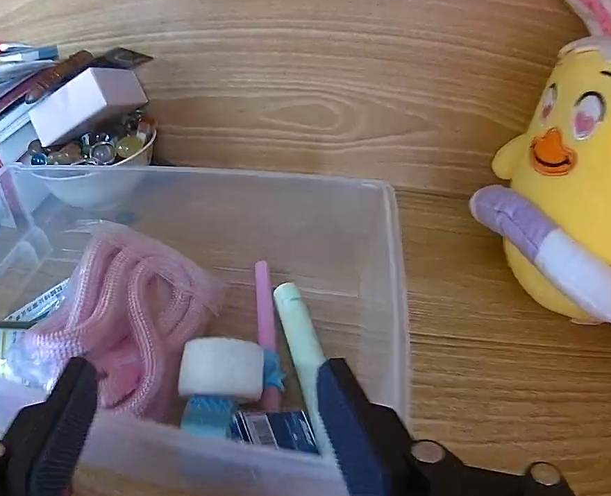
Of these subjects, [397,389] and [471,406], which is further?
[471,406]

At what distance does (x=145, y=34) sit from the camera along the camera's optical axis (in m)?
0.308

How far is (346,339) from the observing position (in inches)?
9.63

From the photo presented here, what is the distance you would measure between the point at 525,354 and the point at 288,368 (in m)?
0.151

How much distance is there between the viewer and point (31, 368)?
0.500ft

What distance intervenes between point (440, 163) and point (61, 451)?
0.347 m

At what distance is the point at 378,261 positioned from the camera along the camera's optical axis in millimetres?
226

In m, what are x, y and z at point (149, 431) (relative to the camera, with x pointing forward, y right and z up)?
(0.119, -0.047, -0.058)

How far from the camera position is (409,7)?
0.277 metres

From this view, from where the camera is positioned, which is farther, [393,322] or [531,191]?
[531,191]

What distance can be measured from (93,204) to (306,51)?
0.645 ft

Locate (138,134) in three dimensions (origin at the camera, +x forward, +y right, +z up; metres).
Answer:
(0.305, -0.125, 0.089)

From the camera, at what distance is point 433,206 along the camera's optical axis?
13.95 inches

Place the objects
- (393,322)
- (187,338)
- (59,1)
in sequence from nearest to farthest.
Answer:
(393,322)
(187,338)
(59,1)

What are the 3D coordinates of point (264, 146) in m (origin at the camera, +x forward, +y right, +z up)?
(0.363, -0.034, 0.087)

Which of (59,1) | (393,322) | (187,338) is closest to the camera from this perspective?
(393,322)

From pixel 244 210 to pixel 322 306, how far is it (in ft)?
0.247

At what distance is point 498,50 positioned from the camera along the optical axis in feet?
0.931

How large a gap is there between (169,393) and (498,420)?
17.4 cm

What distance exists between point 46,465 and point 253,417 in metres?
0.107

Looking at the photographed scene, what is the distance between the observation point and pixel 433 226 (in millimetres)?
334

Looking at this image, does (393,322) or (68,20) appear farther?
(68,20)

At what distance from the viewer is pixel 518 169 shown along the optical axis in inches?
10.28
